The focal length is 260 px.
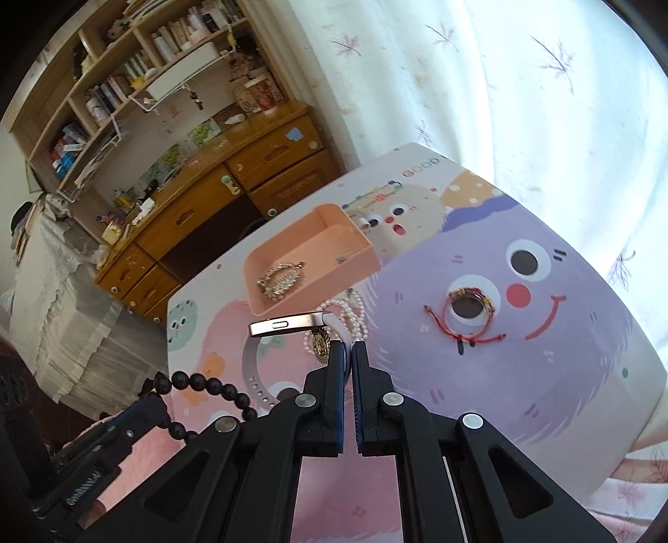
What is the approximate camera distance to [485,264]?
0.295 metres

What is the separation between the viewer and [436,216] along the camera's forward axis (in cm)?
36.3

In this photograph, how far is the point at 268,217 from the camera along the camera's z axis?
0.968 metres

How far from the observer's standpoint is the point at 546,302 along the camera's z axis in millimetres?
240

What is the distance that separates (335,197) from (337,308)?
235mm

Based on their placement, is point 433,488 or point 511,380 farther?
point 511,380

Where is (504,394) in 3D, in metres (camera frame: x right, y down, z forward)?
(0.166, 0.112, 0.213)

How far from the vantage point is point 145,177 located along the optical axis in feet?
3.286

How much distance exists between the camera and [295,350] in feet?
1.072

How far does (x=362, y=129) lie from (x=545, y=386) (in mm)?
602

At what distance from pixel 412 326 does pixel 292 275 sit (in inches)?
7.55

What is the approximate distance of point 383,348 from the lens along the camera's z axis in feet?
0.948

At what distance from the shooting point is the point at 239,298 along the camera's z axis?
41.5cm

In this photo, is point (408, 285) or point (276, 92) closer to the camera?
point (408, 285)

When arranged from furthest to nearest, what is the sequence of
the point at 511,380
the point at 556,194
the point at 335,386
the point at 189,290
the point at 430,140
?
the point at 189,290 > the point at 430,140 > the point at 556,194 > the point at 511,380 > the point at 335,386

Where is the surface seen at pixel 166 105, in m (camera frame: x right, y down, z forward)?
(-0.899, -0.914, 0.802)

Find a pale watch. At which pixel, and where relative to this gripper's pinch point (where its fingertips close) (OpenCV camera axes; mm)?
[287, 325], offset (-29, -18, -7)

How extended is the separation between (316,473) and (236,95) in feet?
4.487
